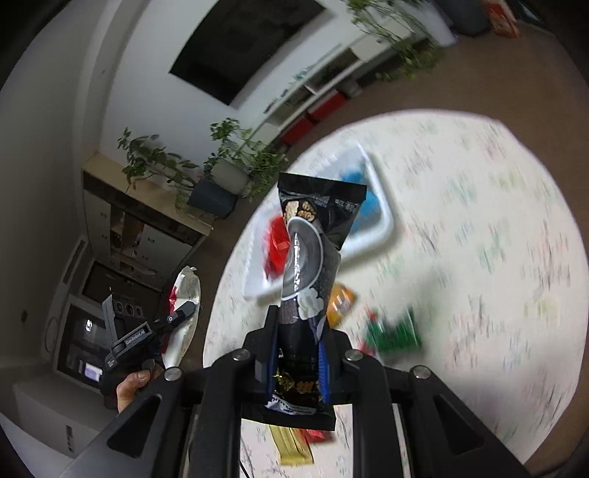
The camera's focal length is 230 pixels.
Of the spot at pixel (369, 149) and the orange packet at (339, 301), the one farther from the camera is the spot at pixel (369, 149).
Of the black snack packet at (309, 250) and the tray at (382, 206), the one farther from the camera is the tray.
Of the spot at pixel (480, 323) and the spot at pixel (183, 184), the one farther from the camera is the spot at pixel (183, 184).
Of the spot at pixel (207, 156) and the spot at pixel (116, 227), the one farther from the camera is the spot at pixel (116, 227).
